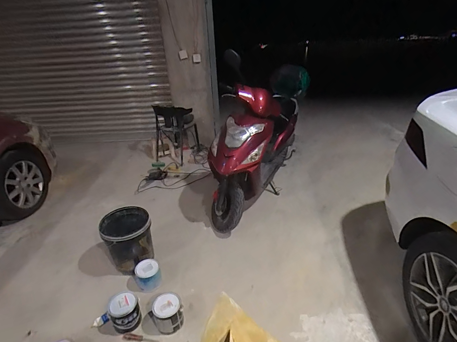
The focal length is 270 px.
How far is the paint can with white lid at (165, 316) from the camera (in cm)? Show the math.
Edges: (167, 292), (167, 334)
Physical size ≈ 23.4 cm
Size in pixels = 334 - 292 = 42 px
Distance = focal length × physical size / size in pixels = 270 × 23.4 / 42 = 150.4 cm
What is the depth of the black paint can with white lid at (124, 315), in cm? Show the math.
Edges: (124, 291), (124, 333)
Physical size ≈ 22.9 cm
Size in pixels = 333 - 291 = 42 px
Distance = focal length × physical size / size in pixels = 270 × 22.9 / 42 = 147.2 cm
